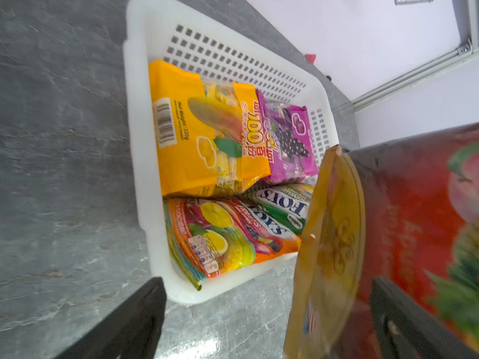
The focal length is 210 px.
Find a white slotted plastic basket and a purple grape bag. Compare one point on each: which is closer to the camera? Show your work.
White slotted plastic basket: at (171, 33), depth: about 22.8 cm
Purple grape bag: at (288, 139), depth: about 37.2 cm
Depths: 22.8 < 37.2
Closer to the camera: white slotted plastic basket
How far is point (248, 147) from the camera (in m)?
0.288
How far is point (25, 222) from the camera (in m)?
0.180
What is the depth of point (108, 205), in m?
0.223
